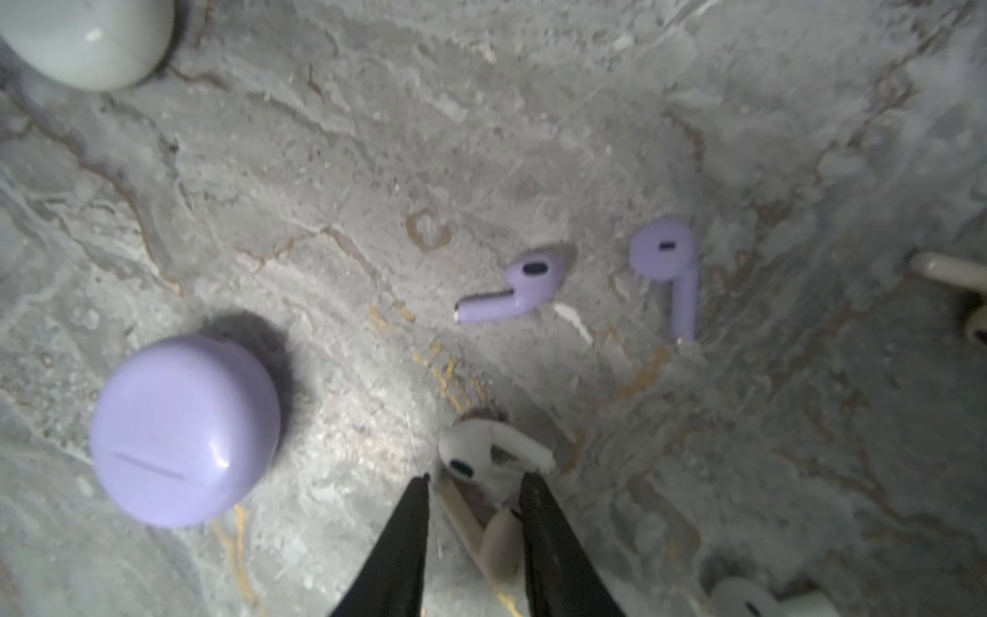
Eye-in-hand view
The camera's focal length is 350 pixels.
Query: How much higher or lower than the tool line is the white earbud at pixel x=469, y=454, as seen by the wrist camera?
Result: Up 0.5 in.
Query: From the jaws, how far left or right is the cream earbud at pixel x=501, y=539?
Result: Right 0.3 in.
